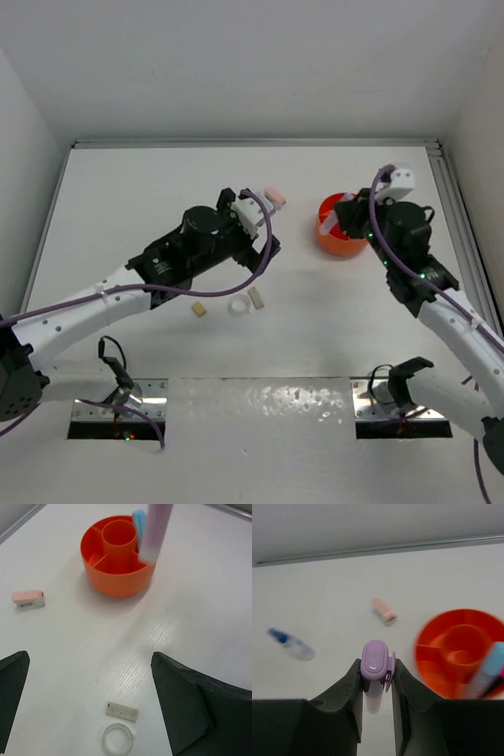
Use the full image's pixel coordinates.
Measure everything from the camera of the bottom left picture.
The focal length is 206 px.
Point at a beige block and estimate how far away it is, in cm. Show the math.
Pixel: (122, 711)
Endpoints: (106, 707), (137, 716)
Size in the image = √((137 - 106)² + (716 - 707)²) = 32 px
True size ≈ 5.5 cm
Distance = focal length · true size / size in the image = 206 · 5.5 / 32 = 35.4 cm
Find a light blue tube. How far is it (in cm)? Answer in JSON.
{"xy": [139, 522], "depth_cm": 35.5}
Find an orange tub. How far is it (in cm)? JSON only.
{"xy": [110, 582], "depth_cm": 37.3}
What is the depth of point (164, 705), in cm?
12.1
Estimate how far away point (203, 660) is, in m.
0.373
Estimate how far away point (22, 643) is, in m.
0.427
